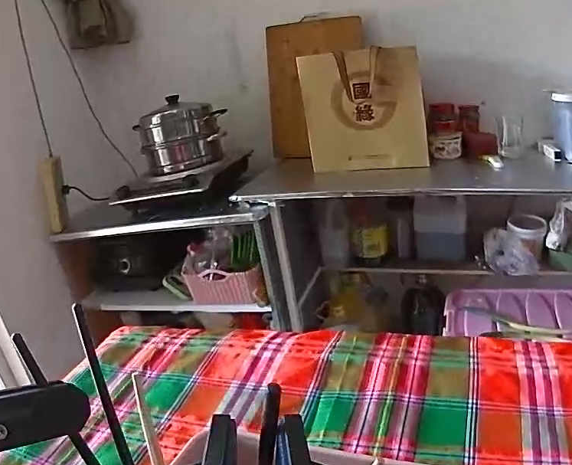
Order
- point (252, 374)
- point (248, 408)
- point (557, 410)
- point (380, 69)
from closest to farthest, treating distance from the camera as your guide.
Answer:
point (557, 410)
point (248, 408)
point (252, 374)
point (380, 69)

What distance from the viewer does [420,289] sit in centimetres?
150.2

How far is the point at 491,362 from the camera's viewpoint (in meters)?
0.444

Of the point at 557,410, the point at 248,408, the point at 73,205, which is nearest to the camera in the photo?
the point at 557,410

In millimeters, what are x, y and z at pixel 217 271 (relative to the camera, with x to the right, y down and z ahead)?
(-184, 104, 1262)

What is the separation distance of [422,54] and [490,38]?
8.78 inches

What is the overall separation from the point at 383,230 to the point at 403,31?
24.77 inches

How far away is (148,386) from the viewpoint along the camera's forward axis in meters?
0.503

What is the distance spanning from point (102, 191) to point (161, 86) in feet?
1.430

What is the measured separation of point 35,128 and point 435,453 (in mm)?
1431

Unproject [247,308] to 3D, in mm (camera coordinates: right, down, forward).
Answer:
(-105, 208, 1283)

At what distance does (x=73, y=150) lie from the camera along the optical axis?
4.829 feet

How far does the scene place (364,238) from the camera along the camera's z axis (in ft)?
4.759

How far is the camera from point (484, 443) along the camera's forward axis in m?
0.350

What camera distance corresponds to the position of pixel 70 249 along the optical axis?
1.451 meters

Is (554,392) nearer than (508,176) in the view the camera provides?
Yes

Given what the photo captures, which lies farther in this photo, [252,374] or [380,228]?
[380,228]

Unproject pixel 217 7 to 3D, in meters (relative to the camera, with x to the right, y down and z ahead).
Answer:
(-0.215, -0.778, 1.472)

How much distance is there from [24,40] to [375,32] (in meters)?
1.098

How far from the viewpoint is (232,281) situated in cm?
125.1

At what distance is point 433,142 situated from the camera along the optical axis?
4.145 feet

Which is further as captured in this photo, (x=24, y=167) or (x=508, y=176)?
(x=24, y=167)

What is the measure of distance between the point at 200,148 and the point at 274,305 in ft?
1.642
